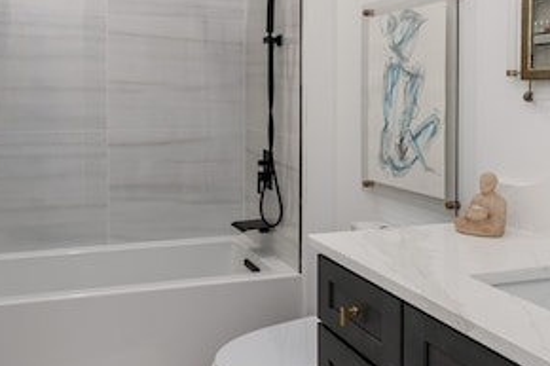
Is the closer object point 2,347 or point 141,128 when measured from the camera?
point 2,347

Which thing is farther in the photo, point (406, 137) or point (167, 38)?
point (167, 38)

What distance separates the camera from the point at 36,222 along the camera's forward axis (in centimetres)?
300

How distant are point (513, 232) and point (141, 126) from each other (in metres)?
2.03

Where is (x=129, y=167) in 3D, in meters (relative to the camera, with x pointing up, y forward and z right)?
(0.09, 3.14, -0.77)

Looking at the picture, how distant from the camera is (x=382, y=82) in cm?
214

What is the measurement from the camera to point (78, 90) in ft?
9.78

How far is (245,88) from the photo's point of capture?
326cm

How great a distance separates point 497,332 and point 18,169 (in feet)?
8.43

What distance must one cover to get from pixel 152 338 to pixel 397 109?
1.33 meters

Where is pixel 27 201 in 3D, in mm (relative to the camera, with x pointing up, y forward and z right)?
(-85, 2965, -1239)

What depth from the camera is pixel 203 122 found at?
3.25 m

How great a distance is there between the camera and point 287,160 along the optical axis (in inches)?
105

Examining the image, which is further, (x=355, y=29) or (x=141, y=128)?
(x=141, y=128)

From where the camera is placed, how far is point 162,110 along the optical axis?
10.3ft

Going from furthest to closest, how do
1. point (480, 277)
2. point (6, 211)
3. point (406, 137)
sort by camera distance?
point (6, 211), point (406, 137), point (480, 277)

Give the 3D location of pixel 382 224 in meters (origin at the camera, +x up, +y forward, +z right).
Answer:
(-0.14, 2.24, 0.39)

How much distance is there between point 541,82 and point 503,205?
0.35 meters

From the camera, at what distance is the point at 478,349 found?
3.33 feet

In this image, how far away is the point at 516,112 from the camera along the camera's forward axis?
1.69 m

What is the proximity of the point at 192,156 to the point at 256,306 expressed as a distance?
1.02 meters

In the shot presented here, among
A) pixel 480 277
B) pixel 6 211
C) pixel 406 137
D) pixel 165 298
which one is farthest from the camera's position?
pixel 6 211

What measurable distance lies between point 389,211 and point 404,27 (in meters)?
0.68
